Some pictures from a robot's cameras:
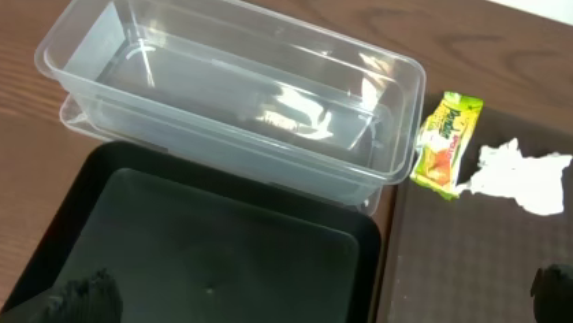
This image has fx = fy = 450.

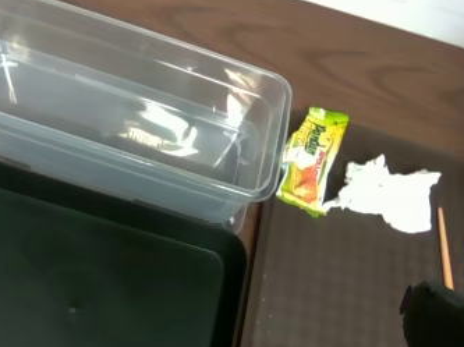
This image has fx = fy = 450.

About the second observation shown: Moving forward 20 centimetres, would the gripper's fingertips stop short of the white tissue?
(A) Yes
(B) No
A
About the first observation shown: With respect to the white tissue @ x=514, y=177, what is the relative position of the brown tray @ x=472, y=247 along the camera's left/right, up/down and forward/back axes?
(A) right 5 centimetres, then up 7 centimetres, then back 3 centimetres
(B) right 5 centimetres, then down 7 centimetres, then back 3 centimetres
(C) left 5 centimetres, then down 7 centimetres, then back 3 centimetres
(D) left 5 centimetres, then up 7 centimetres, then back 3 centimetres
C
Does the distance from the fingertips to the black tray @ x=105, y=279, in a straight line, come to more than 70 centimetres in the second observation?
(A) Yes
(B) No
B
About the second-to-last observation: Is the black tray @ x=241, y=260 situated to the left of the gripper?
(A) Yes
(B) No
A
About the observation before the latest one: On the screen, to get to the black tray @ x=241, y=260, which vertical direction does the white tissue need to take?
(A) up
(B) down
B
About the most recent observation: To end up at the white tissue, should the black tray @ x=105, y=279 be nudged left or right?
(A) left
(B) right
B
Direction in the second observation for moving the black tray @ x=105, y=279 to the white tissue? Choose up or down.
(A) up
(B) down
A
